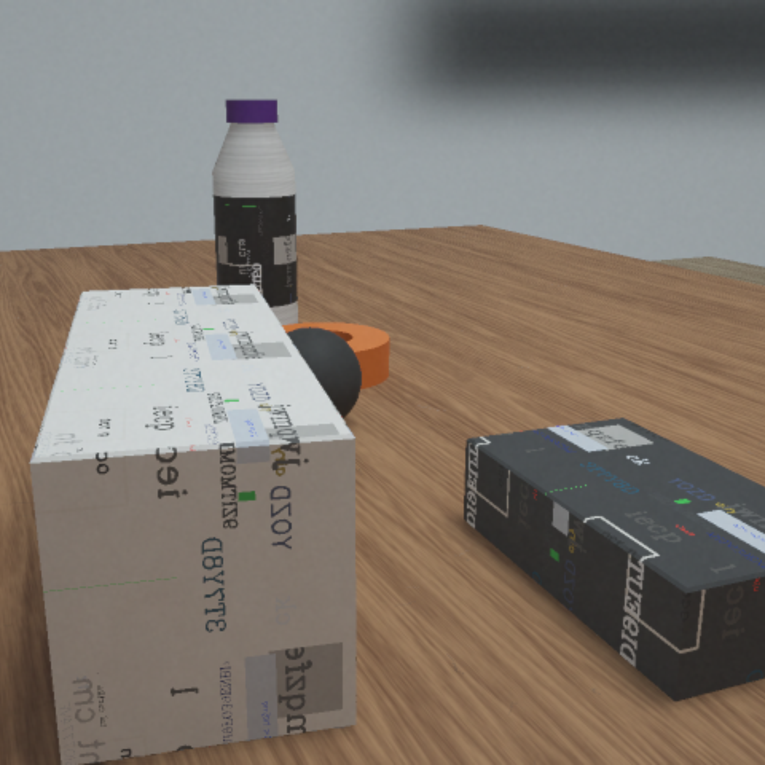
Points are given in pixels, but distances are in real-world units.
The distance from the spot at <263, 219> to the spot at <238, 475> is 383 mm.
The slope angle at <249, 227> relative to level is 90°.
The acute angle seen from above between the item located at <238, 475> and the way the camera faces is 14°.
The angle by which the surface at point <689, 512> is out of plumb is 90°.
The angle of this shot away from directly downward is 74°.
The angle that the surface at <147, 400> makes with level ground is 0°.
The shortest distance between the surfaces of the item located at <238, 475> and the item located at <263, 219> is 211 mm.
